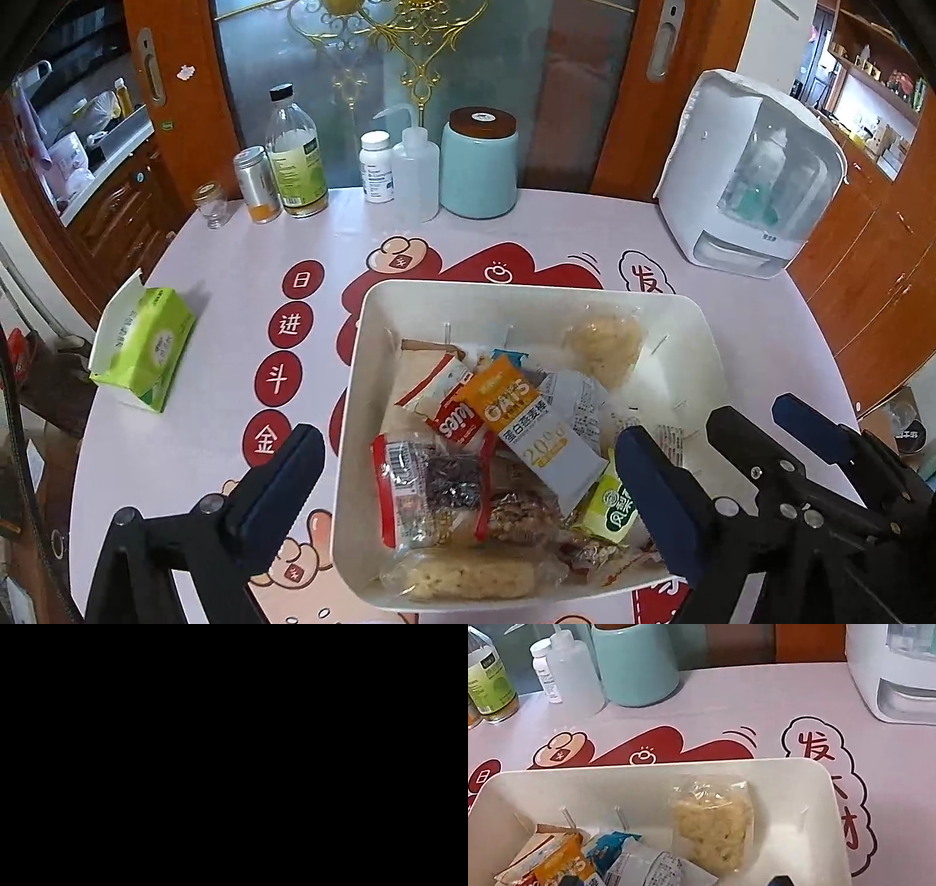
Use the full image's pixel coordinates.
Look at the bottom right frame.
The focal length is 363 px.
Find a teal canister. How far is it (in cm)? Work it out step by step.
Position in the image: (636, 656)
Opposite edges: (595, 662), (671, 642)
Size in the image = √((671 - 595)² + (662 - 642)²) = 79 px
Real size ≈ 10.4 cm
Depth = focal length × real size / size in the image = 363 × 10.4 / 79 = 47.8 cm
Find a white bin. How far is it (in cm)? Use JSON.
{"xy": [828, 817], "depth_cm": 25.5}
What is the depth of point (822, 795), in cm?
26.7
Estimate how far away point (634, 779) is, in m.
0.307
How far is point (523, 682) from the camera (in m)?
0.601
